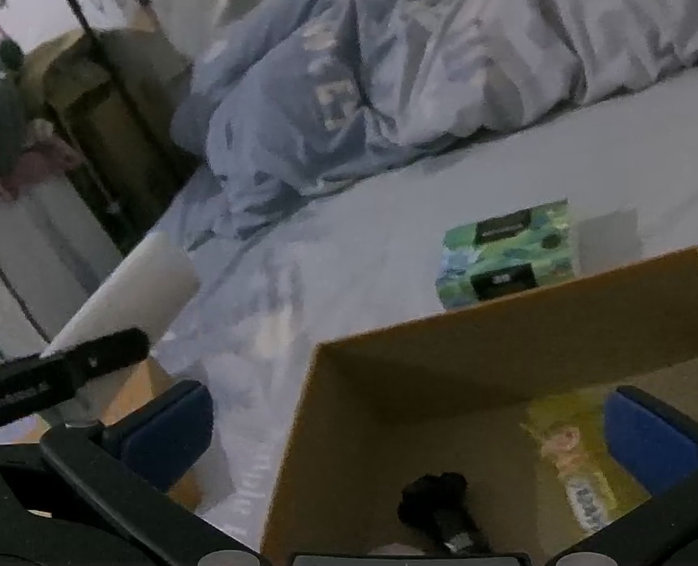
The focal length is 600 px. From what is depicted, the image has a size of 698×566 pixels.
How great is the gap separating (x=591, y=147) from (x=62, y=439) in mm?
751

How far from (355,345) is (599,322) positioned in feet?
0.589

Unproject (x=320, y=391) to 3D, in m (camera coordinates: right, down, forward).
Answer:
(-0.022, 0.080, 0.452)

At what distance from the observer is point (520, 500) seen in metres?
0.407

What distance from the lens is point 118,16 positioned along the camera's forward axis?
5.116ft

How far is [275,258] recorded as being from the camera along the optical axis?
34.86 inches

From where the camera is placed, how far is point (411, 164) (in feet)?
3.007

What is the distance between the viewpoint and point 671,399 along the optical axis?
402mm

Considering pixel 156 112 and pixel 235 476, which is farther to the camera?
pixel 156 112

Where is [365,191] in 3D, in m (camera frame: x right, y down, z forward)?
(0.025, -0.137, 0.918)

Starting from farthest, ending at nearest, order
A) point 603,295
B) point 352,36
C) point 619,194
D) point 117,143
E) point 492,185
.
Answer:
point 117,143, point 352,36, point 492,185, point 619,194, point 603,295

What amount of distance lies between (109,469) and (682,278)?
0.386m

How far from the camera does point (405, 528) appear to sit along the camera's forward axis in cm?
43.5

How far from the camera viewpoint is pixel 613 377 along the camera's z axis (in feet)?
1.445

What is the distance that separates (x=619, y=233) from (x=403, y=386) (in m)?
0.279

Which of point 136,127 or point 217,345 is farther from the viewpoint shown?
point 136,127

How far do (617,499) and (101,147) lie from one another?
152.1 cm

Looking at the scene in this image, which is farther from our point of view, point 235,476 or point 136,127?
point 136,127

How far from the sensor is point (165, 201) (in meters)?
1.653

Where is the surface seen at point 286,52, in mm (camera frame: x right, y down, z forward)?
(-113, -392, 996)

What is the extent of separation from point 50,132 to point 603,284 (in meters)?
1.370

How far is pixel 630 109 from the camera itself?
0.742 m

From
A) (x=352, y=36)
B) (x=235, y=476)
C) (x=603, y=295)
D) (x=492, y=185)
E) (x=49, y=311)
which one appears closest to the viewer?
(x=603, y=295)
